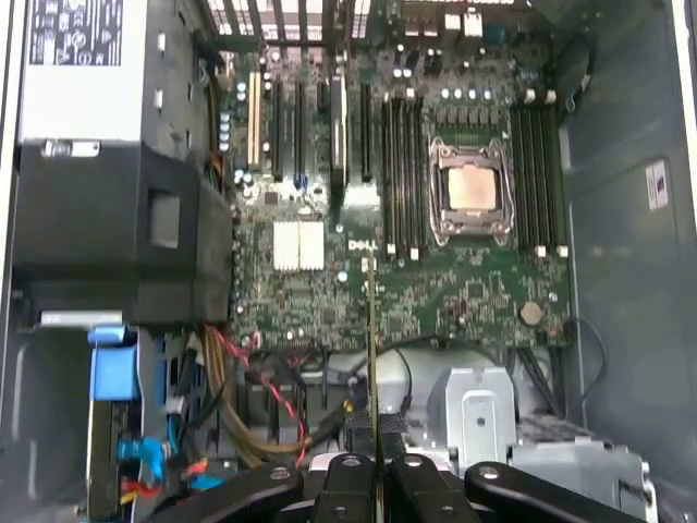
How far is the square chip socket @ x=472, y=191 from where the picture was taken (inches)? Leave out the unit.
15.5
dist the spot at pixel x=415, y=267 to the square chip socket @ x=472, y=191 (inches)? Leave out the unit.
3.4
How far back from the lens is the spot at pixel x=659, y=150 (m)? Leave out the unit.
0.293
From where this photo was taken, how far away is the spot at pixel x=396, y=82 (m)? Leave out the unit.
0.410
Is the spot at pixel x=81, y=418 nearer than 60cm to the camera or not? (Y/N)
Y.
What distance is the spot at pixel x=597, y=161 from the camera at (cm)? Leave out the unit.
36.1
